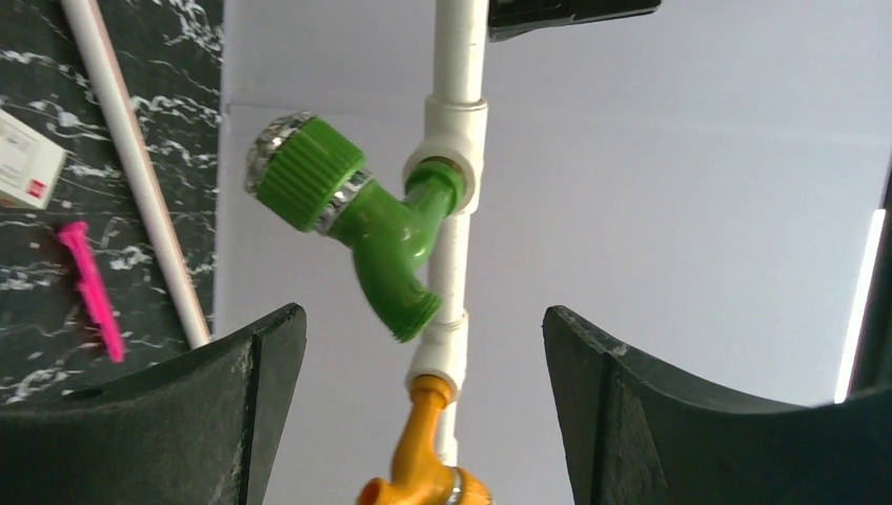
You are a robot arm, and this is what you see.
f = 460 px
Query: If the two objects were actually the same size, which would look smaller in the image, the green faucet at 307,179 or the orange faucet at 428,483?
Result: the orange faucet
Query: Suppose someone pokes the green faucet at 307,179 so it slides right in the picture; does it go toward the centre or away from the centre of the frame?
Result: toward the centre
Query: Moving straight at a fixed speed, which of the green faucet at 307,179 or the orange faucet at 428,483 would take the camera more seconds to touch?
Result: the orange faucet
